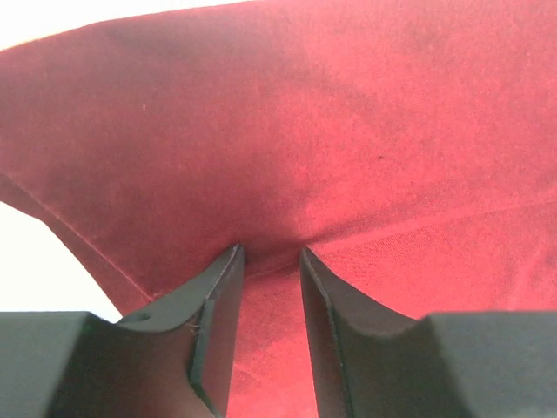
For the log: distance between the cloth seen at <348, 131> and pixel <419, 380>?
10.8 cm
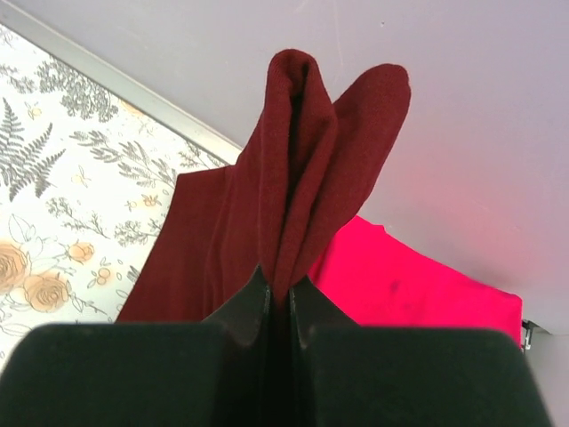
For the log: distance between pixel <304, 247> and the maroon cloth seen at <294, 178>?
2.3 cm
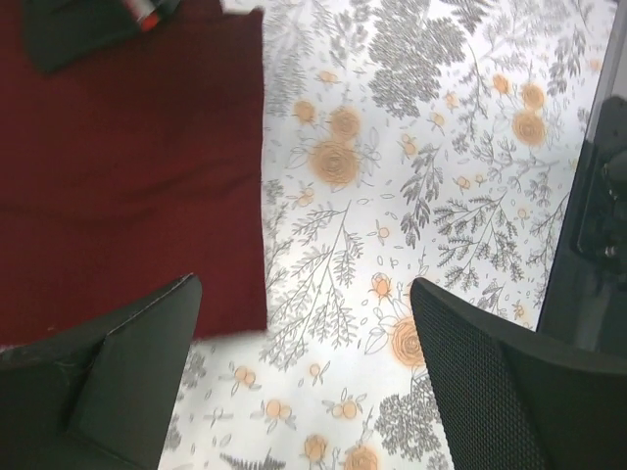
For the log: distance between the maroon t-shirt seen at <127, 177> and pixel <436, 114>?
29.2 cm
